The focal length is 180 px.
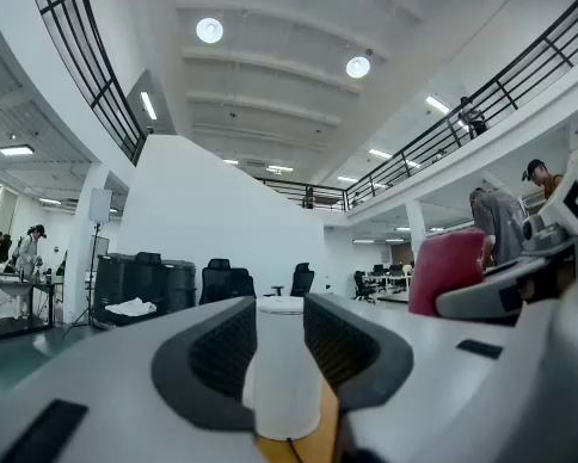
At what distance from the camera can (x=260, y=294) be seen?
125.94 inches

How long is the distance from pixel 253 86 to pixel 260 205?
4.17 metres

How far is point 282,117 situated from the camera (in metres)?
5.86

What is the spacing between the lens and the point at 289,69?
3899mm

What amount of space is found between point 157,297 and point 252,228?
199.2cm

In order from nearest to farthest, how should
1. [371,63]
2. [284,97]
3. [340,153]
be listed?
[371,63], [284,97], [340,153]

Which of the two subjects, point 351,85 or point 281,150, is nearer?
point 351,85

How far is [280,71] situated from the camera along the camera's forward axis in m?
4.07

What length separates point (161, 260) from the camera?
7.193ft

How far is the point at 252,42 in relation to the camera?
10.286ft

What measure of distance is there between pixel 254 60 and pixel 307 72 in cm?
155.1

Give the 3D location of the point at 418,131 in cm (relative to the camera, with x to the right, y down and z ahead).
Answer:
(504.6, -365.5, 547.8)

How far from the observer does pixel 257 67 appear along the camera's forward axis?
3.90m

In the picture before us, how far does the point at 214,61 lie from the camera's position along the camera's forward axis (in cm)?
351.8

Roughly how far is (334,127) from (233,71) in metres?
4.32

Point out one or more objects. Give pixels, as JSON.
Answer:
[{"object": "kettle", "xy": [283, 380]}]

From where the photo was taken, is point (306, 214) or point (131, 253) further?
point (306, 214)

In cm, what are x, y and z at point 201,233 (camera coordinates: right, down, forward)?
(-157.8, 5.8, 305.8)
